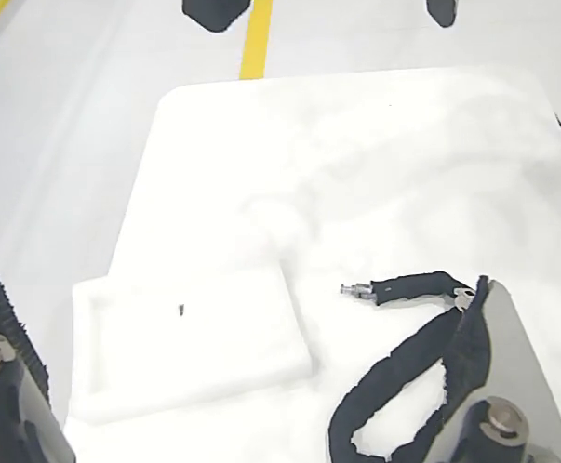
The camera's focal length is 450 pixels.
Estimate depth: the spot at (292, 175).
Answer: It's 0.64 m away.
Is the spot at (124, 70) located more distant from the camera compared to the spot at (49, 235)? Answer yes or no.
Answer: yes
Which has the larger depth value, the spot at (382, 1) or the spot at (81, 161)?
Answer: The spot at (382, 1) is farther.
Work out how much farther the spot at (270, 21) lies from the camera than the spot at (75, 233) does.
Answer: The spot at (270, 21) sits 0.65 m further back.
How far apart, point to point, are the spot at (81, 161) and the spot at (75, 233)?
Answer: roughly 0.35 m
